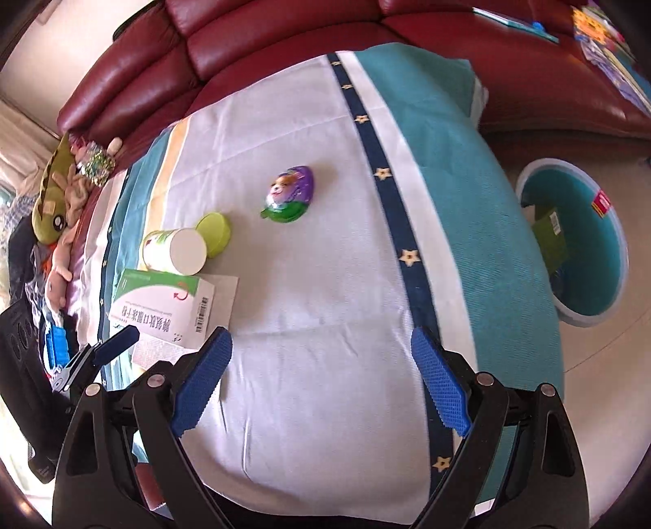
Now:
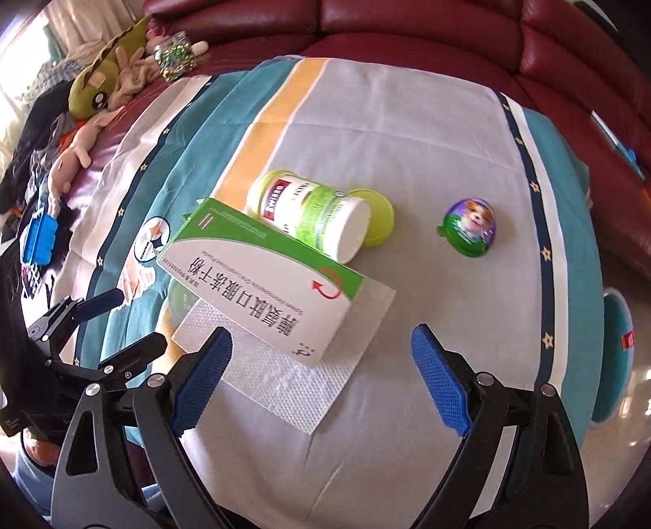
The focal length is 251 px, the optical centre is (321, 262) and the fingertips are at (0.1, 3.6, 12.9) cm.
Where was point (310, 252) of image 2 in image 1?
[171, 276]
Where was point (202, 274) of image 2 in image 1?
[127, 314]
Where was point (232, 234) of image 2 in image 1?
[135, 285]
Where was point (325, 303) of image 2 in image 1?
[181, 303]
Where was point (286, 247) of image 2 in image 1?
[159, 279]
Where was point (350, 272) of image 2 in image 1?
[192, 278]
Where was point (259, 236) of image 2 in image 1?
[147, 279]
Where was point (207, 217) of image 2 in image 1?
[124, 281]
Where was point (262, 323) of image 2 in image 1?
[156, 329]
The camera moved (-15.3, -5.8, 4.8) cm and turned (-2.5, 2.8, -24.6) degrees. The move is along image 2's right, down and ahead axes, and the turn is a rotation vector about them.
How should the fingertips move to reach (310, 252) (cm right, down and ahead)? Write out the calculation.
In image 1: (171, 276)
Lens distortion: too large to triangulate
Depth ≈ 17.4 cm
Right of the camera = (x − centre x) × depth / focal length = (310 − 321) × 17.4 / 251 = -0.8 cm
Down from the camera = (y − centre y) × depth / focal length = (252 − 262) × 17.4 / 251 = -0.7 cm
Offset = (right, down, depth) − fingertips = (-0.8, -0.7, 17.4) − (0.1, 3.6, 12.9) = (-0.9, -4.3, 4.5) cm
If I closed now, would that point be between the fingertips? no
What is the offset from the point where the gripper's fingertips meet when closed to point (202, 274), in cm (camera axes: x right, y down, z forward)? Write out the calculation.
In image 1: (127, 314)
Lens distortion: too large to triangulate
Depth ≈ 16.2 cm
Right of the camera ≈ -8.3 cm
Down from the camera ≈ 0.8 cm
Offset = (right, down, depth) − fingertips = (-8.3, 0.8, 16.2) − (0.1, 3.6, 12.9) = (-8.4, -2.8, 3.3) cm
If I closed now, would that point be between the fingertips? no
